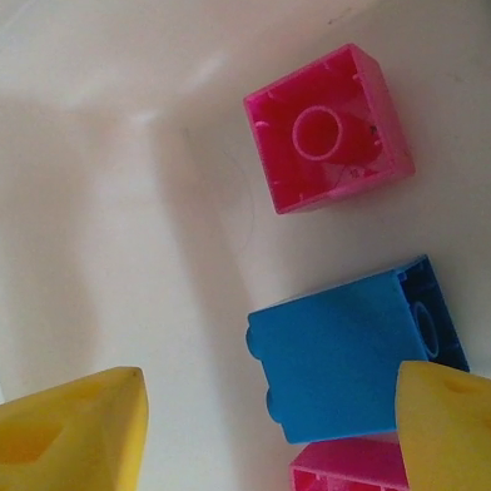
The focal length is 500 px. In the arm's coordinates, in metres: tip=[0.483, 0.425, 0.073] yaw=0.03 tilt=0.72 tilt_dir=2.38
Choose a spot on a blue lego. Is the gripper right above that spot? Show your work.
Blue lego: pixel (330, 347)
Going straight down, the gripper lands at: (330, 356)
Error right in the image ≈ -0.001 m
Error up in the image ≈ 0.002 m
Image right, in the arm's axes = (cos(yaw), sin(yaw)) = (cos(0.03), sin(0.03)) = (1.000, 0.030)
Image up, in the arm's axes = (-sin(yaw), cos(yaw)) = (-0.030, 1.000)
Move = error right × image right + error up × image up = -0.001 × (1.000, 0.030) + 0.002 × (-0.030, 1.000) = (-0.001, 0.002) m
Target = tip + move = (0.483, 0.425) + (-0.001, 0.002) = (0.482, 0.427) m
Length of the move = √((-0.001)² + 0.002²) = 0.002 m
Lined up (within 0.02 m)? 0.002 < 0.02, so yes
